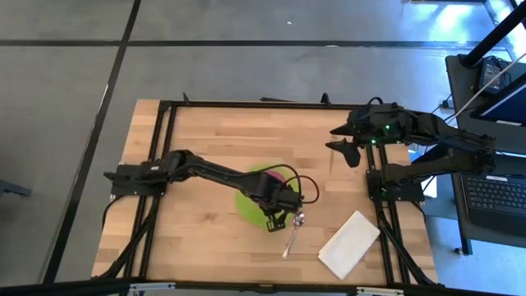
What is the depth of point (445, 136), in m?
0.621
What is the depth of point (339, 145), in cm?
73.2
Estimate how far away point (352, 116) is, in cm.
68.6
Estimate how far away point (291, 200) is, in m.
0.705
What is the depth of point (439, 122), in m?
0.631
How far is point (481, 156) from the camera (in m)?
0.673
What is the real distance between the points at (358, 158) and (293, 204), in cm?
21.3
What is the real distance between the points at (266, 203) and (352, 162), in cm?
25.0
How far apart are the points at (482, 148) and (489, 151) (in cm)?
2.3
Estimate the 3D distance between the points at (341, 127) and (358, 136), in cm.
8.9
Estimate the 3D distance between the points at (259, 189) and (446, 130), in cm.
48.1
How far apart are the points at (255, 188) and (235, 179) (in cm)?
5.7
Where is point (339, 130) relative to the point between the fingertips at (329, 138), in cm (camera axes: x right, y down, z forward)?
3.2, -2.5, -0.2
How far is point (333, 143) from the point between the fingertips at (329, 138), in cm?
4.3
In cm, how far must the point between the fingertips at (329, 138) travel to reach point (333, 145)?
4.6
